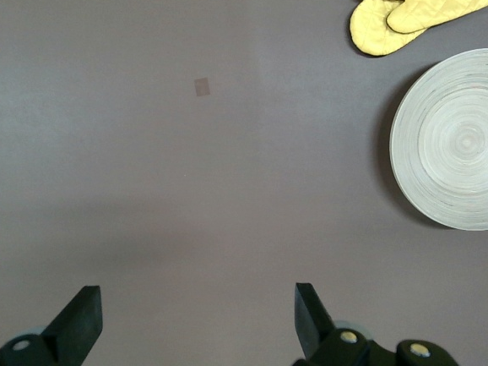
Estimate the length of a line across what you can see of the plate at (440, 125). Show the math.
Real size: about 26.3 cm
Edges: (439, 63), (439, 222)
Apparent size = 222 - 63 = 159 px
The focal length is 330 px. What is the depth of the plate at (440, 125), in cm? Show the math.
Depth = focal length * real size / apparent size = 330 * 26.3 / 159 = 54.6 cm
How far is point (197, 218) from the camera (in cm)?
58.3
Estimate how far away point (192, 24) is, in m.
0.558
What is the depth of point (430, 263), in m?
0.590
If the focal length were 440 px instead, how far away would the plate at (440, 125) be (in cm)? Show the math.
Depth = focal length * real size / apparent size = 440 * 26.3 / 159 = 72.8 cm
